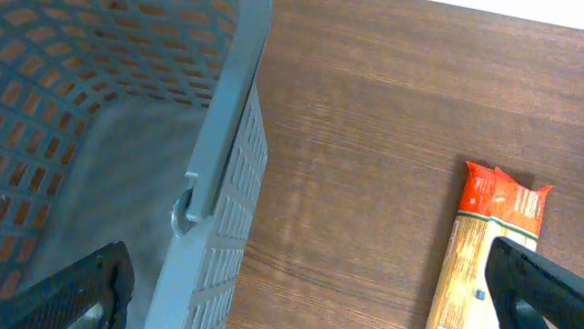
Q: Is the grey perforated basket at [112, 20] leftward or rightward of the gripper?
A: left
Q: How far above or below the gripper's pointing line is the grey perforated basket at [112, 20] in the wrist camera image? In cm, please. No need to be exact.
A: up by 2 centimetres
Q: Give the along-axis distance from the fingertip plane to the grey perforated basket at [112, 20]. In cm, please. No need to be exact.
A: 26 centimetres
